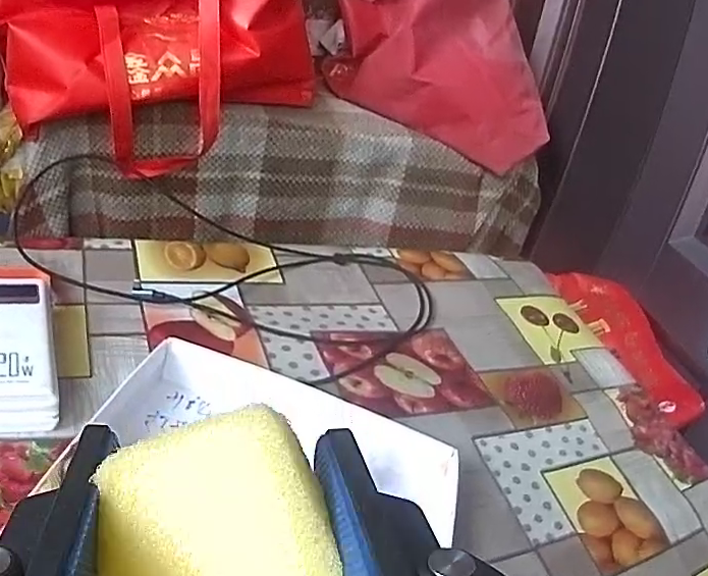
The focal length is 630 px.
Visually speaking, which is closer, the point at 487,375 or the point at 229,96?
the point at 487,375

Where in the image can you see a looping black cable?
(324, 295)

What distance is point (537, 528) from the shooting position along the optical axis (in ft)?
1.573

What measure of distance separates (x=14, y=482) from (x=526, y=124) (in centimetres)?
74.6

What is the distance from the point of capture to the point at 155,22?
0.642 meters

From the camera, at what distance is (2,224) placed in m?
0.686

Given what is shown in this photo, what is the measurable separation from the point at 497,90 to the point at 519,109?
42 millimetres

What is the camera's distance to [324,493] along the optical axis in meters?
0.103

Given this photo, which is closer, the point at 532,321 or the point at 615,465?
the point at 615,465

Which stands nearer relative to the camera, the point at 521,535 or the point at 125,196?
the point at 521,535

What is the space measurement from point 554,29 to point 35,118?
2.546 ft

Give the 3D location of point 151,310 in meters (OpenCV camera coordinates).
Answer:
(-0.189, 0.021, 0.566)

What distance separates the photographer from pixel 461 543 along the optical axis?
0.445 meters

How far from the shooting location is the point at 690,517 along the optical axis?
528mm

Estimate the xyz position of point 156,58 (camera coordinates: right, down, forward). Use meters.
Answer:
(-0.211, -0.258, 0.642)

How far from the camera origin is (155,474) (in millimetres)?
95

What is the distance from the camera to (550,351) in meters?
0.700

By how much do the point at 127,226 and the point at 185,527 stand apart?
2.386 feet

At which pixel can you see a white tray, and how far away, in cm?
(415, 477), 48.2 cm
